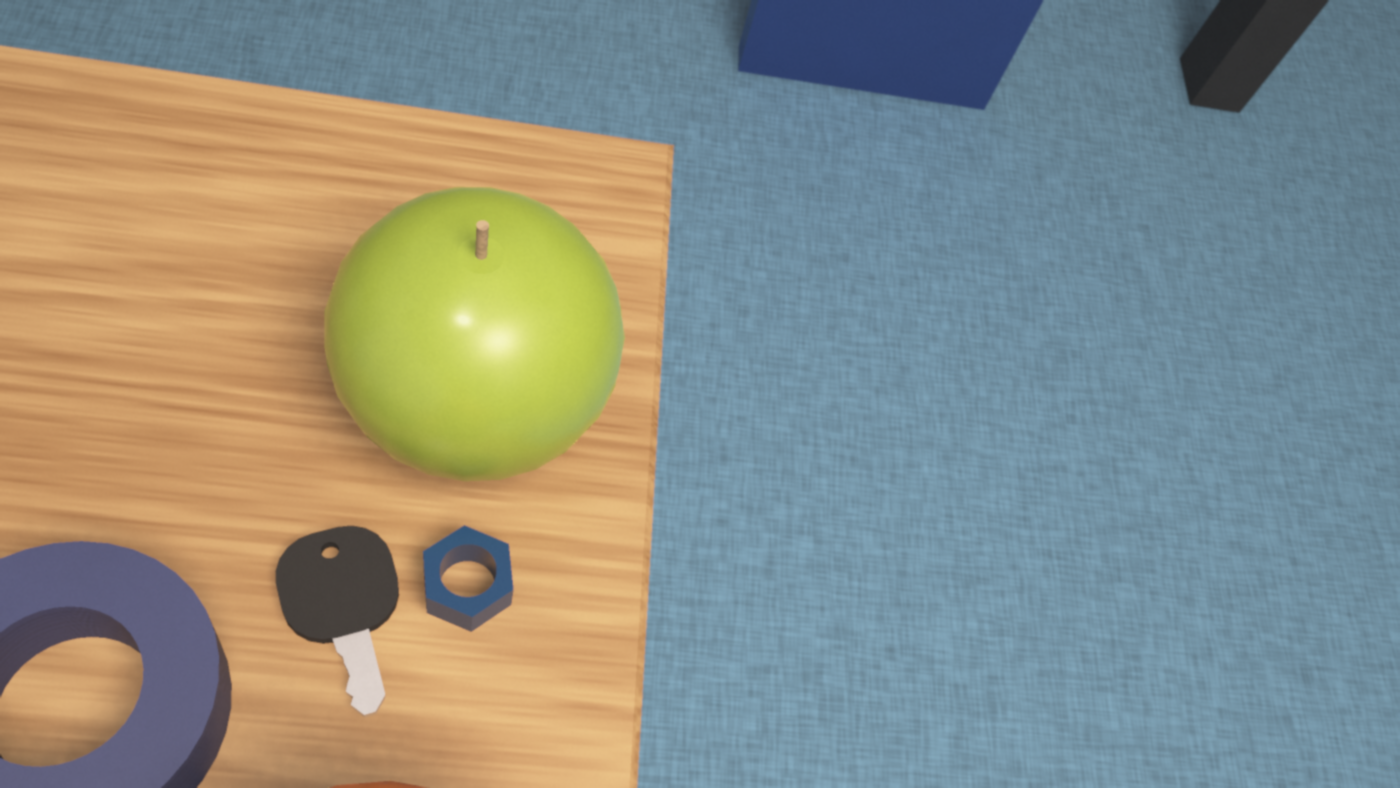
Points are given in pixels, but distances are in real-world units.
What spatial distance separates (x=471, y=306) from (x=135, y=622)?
0.306ft

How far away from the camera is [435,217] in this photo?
0.267 m

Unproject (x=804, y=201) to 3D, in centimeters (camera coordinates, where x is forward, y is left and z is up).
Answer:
(153.0, -12.7, 23.5)

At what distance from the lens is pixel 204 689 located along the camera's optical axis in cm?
25.1

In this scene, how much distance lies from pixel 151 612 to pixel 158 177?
130 millimetres

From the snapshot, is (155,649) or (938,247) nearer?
(155,649)

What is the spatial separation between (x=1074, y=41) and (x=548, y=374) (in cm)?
167.6

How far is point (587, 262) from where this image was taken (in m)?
0.276

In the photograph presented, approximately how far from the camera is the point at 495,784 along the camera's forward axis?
270 millimetres

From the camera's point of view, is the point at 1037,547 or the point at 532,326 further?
the point at 1037,547

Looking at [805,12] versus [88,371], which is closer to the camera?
[88,371]

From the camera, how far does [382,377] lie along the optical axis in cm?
26.1

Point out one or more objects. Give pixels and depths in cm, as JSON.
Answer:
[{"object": "nut", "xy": [463, 551], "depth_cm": 28.8}]

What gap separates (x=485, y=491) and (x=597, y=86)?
52.14 inches

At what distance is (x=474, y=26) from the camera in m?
1.575

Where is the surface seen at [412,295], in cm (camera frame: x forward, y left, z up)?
(25.8, 5.9, 2.0)

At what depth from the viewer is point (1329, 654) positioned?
1.347 m

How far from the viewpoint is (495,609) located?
11.20 inches
